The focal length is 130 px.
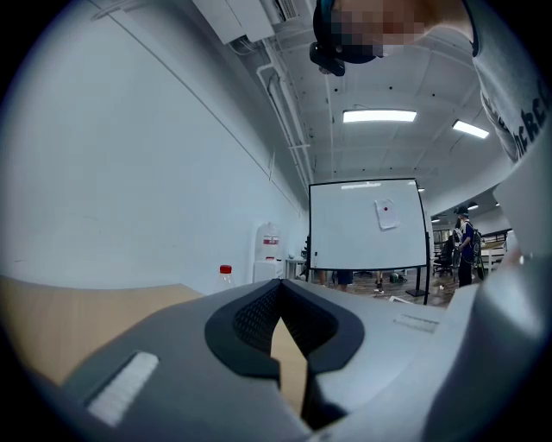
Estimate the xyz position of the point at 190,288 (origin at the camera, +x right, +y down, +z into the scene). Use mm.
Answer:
(-496, 396, 605)

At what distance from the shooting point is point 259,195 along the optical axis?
1.62 meters

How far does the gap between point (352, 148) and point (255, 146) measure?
278.2cm

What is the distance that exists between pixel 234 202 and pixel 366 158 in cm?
397.8

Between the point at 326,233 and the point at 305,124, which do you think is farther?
the point at 305,124

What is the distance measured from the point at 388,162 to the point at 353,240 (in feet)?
13.21

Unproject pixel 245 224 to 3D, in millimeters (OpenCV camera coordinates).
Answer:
(-339, 61, 1340)

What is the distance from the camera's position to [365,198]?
106.3cm

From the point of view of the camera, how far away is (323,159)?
3.40 meters

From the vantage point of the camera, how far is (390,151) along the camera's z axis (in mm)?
2727

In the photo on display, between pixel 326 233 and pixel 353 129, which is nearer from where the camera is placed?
pixel 326 233

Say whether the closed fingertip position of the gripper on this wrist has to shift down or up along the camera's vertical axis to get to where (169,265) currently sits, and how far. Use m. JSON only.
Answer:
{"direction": "down", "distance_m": 0.213}

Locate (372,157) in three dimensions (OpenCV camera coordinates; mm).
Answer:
(2754, -1799, 3098)

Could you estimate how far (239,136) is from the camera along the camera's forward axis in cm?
121.8

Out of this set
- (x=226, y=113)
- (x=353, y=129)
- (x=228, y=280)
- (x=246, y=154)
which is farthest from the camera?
(x=353, y=129)

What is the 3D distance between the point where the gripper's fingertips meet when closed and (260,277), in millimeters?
1449

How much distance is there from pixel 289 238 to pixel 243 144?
78.00 inches

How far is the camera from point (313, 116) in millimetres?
2149

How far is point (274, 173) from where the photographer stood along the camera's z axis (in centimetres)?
210.2

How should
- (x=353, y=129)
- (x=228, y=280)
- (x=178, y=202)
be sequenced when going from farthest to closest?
(x=353, y=129)
(x=178, y=202)
(x=228, y=280)

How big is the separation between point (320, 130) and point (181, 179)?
115.16 inches

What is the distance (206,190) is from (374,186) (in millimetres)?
1449

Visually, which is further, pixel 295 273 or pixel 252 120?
pixel 295 273

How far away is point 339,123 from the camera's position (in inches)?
87.84

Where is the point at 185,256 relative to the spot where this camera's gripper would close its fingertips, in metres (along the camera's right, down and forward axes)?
(-0.588, 0.186, 0.597)

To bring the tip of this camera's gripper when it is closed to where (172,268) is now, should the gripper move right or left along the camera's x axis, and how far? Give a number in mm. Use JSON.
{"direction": "left", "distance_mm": 621}

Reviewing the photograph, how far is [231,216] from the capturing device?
113.9 cm
